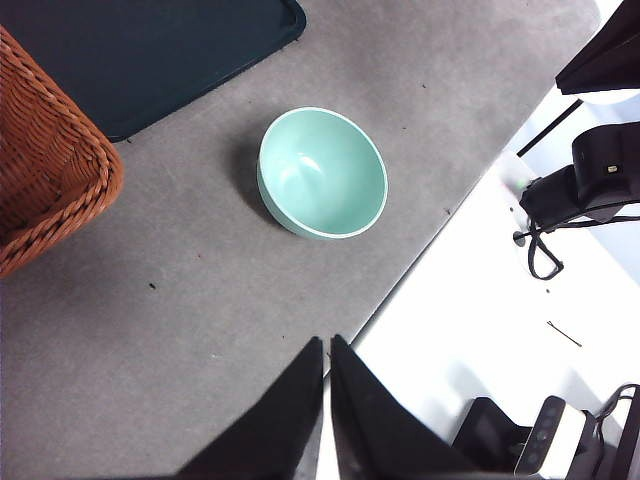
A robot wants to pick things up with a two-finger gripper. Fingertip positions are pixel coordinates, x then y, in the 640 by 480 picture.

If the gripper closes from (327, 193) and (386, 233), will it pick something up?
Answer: Yes

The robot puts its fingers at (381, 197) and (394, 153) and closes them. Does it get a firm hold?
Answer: No

